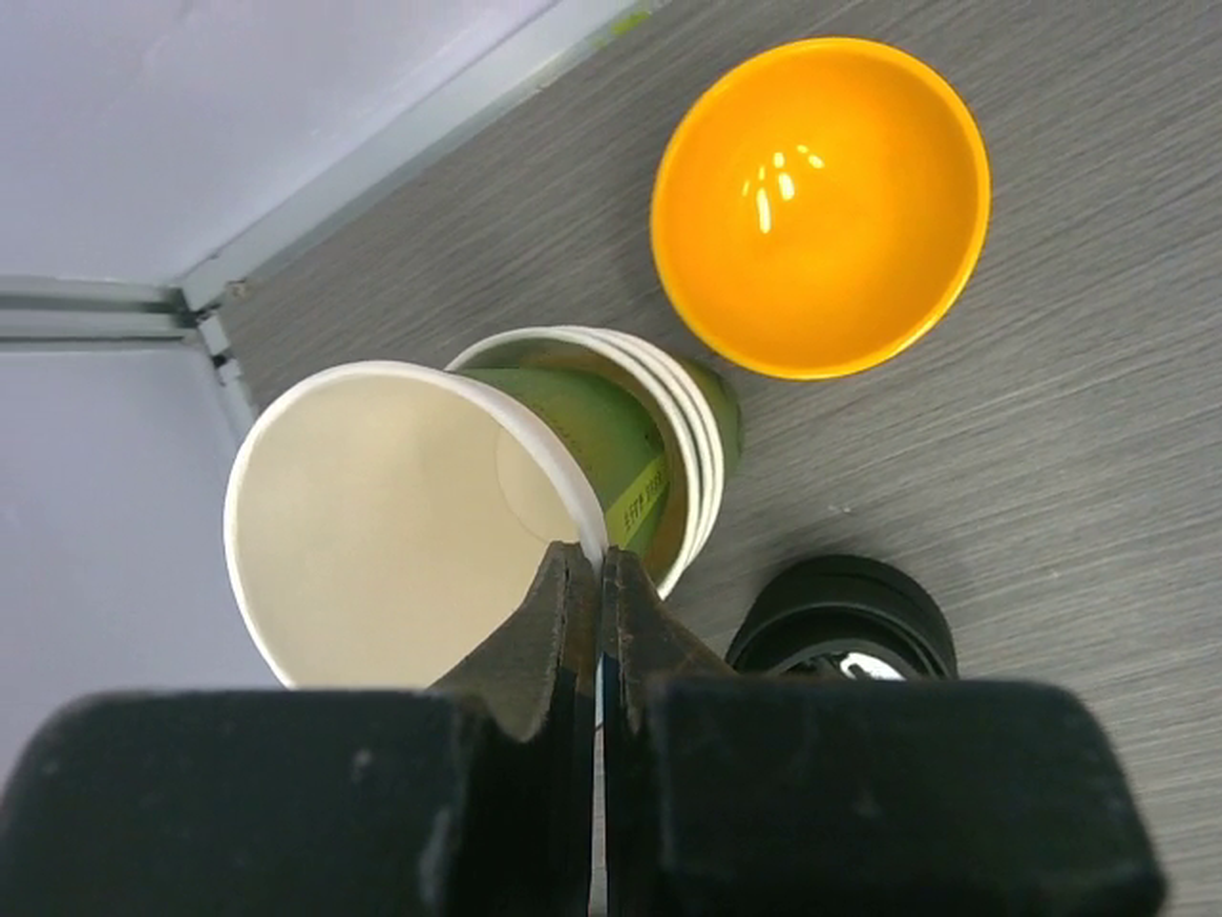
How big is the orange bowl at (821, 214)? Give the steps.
Actual span ≈ 11.1 cm
Edge pixels: (706, 93), (934, 321)
Span in the image = √((934 - 706)² + (321 - 93)²) = 322 px
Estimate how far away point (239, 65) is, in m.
0.31
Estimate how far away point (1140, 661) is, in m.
0.29
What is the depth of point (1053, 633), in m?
0.30
